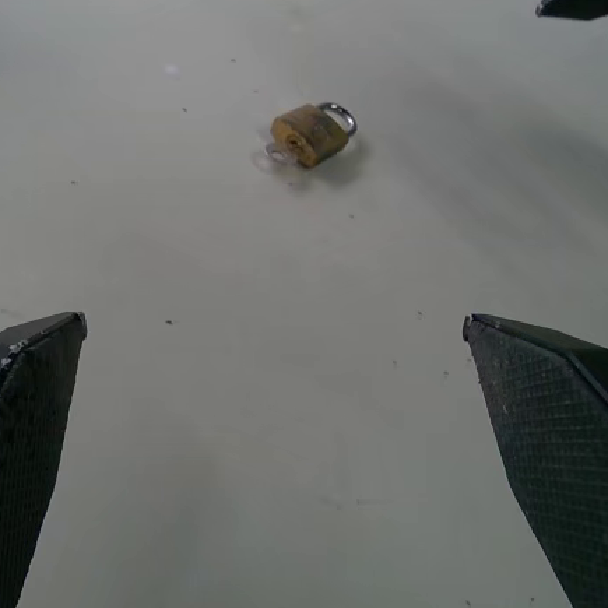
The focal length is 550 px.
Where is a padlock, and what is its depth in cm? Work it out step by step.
Position in the image: (312, 132)
Opposite edges: (296, 109), (325, 160)
Size in the image = sqrt((325 - 296)^2 + (160 - 109)^2) = 59 px
Real size ≈ 2.4 cm
Distance = focal length * real size / size in the image = 550 * 2.4 / 59 = 22.4 cm
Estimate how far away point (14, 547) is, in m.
0.07
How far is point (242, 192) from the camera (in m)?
0.20
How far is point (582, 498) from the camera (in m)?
0.07
